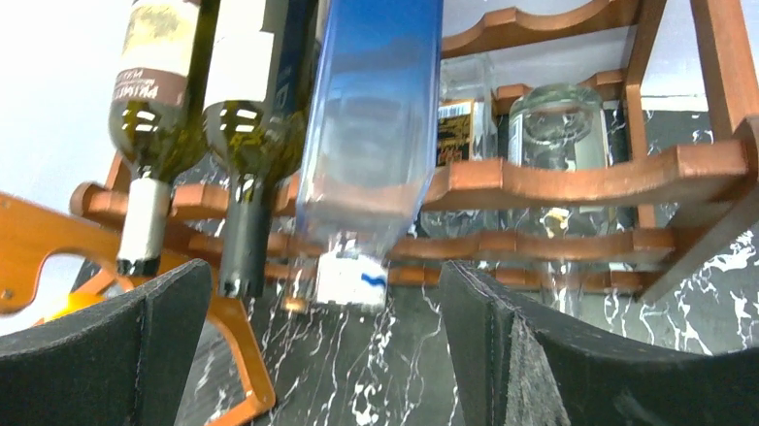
Suppose a camera move to centre the wine rack at (697, 176) is too small. Which side of centre will the wine rack at (697, 176) still be on, right or left?
=> right
To centre the wine rack at (697, 176) in a zoomed-in view, which direction should the image itself be dragged, right or left?
=> left
